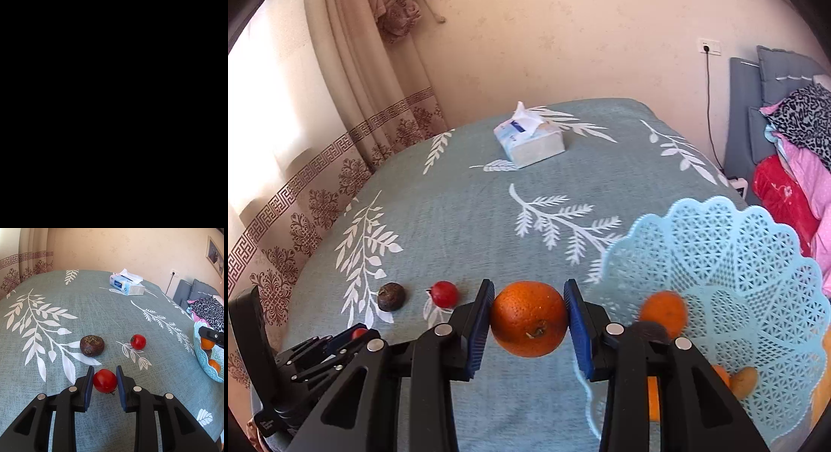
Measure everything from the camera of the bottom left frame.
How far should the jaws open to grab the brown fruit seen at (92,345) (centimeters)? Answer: Around 3.9 centimeters
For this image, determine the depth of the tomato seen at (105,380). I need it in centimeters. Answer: Around 10.2 centimeters
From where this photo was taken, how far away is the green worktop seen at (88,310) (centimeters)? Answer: Around 25.3 centimeters
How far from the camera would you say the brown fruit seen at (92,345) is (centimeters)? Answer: Around 15.8 centimeters
